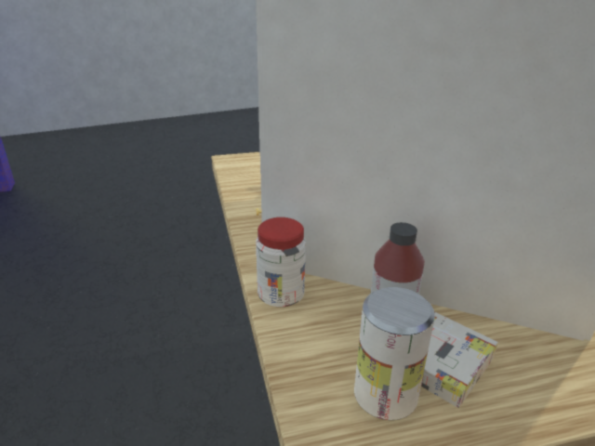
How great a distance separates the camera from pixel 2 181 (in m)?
2.39

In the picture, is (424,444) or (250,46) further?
(250,46)

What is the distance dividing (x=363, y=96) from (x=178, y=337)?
122.4 cm

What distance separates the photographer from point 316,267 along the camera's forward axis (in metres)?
0.70

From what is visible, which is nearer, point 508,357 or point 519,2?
point 519,2

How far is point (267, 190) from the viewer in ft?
2.18

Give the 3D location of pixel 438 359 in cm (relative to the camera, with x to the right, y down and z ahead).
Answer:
(15.1, 14.6, 53.5)

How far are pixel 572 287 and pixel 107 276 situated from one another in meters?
1.64

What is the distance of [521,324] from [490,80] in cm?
30.8

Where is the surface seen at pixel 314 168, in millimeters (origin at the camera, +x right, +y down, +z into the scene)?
(22, -68, 623)

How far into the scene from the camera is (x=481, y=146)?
535 mm

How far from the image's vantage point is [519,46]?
0.48m

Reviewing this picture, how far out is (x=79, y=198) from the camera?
2373 mm

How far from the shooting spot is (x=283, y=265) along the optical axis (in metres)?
0.60

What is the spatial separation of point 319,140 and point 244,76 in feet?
10.01

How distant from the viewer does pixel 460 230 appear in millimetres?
590

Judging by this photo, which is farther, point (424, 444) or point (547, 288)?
point (547, 288)
